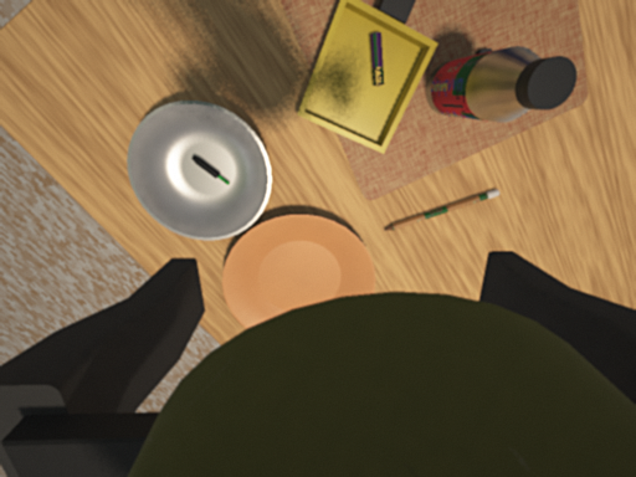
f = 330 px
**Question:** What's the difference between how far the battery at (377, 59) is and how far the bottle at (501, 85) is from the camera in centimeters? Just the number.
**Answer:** 8.5

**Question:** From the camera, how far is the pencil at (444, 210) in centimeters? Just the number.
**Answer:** 38.0

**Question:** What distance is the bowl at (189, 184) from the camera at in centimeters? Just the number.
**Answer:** 35.6

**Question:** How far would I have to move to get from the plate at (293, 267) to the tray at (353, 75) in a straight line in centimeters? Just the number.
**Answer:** 22.2

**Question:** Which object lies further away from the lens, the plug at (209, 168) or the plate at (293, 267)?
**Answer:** plate

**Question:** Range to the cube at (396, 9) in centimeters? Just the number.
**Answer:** 28.2

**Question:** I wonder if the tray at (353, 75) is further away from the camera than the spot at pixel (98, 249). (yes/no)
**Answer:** No.

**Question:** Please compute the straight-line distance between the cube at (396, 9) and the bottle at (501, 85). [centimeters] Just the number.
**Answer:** 12.4

